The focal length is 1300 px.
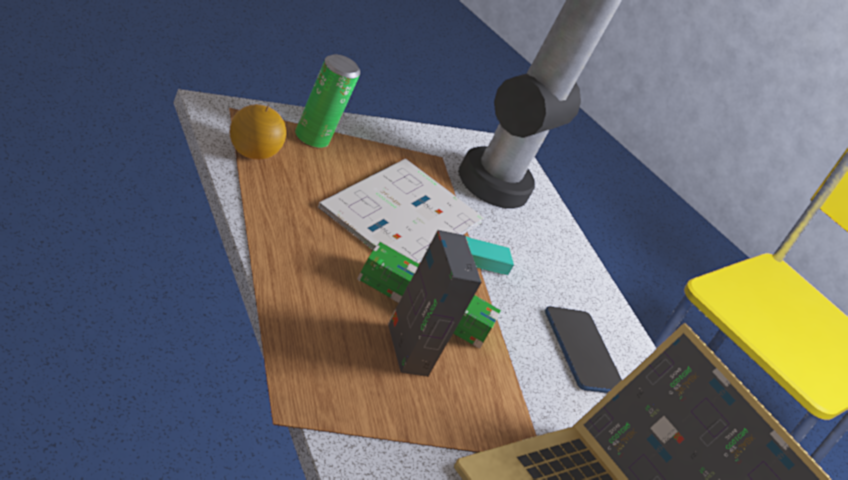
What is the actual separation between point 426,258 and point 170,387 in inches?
51.59

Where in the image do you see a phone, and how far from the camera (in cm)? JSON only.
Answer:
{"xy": [583, 349], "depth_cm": 175.8}

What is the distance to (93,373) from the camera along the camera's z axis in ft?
8.760

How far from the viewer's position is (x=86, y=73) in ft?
11.478

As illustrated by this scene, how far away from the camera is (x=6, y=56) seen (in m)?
3.411

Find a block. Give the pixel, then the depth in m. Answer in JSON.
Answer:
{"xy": [491, 256], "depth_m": 1.813}

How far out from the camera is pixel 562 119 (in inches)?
75.40

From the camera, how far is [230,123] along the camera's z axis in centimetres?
185.4

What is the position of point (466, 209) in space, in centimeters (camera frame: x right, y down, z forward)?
(6.2, -4.5, 190.7)

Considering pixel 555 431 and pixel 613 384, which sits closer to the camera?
pixel 555 431

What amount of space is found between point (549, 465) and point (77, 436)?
129.0cm

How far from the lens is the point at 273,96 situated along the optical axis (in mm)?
3793

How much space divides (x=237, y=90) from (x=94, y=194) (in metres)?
0.744

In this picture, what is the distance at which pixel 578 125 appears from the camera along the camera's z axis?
444.5 centimetres

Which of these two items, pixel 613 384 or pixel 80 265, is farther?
pixel 80 265

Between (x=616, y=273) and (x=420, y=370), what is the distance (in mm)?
2290

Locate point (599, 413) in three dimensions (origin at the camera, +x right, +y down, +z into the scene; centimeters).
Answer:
(21.7, 21.5, 160.6)

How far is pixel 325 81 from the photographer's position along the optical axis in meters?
1.824

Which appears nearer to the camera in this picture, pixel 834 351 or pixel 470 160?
pixel 470 160
